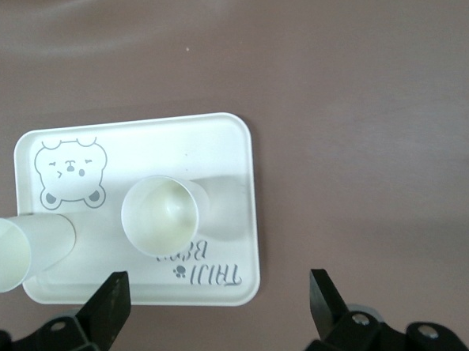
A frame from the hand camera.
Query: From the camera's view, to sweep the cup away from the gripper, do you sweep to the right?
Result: No.
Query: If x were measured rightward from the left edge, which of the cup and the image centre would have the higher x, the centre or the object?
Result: The centre.
